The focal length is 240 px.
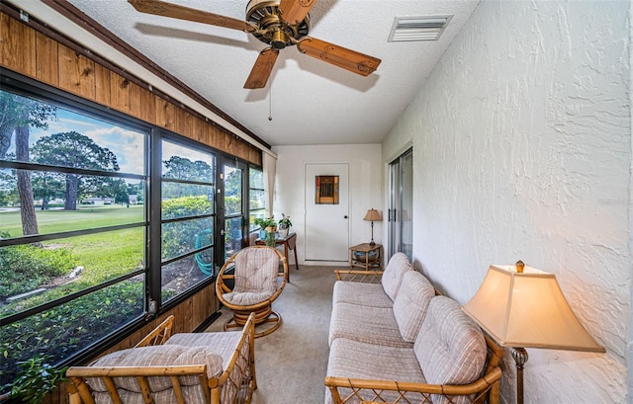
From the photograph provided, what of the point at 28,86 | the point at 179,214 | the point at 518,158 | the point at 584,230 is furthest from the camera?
the point at 179,214

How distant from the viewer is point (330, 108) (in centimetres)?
284

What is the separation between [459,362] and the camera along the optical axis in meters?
1.07

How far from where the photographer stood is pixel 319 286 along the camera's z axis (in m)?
3.71

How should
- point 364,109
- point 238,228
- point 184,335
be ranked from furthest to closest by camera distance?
point 238,228
point 364,109
point 184,335

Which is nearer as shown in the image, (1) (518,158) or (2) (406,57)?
(1) (518,158)

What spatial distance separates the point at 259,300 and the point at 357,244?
2749 mm

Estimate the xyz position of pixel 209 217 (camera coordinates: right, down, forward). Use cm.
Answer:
(-131, 19, 290)

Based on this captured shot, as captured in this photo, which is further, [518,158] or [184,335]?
[184,335]

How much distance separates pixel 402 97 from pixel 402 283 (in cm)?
188

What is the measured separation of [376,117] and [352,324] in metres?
2.50

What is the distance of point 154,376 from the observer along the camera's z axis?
1.03 metres

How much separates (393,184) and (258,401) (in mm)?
3343

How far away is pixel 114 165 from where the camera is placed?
174cm

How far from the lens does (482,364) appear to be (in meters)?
1.05

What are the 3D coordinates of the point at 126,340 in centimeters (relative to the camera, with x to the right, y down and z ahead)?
(-141, 103, 176)

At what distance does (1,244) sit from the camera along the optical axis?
114cm

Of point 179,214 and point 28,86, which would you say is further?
point 179,214

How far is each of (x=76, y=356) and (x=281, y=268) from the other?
2872 millimetres

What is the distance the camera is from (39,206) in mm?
1309

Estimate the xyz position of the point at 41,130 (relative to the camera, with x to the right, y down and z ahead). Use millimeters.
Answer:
(-1515, -392, 1308)

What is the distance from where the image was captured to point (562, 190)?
81cm

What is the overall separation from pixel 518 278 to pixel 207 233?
2.91m
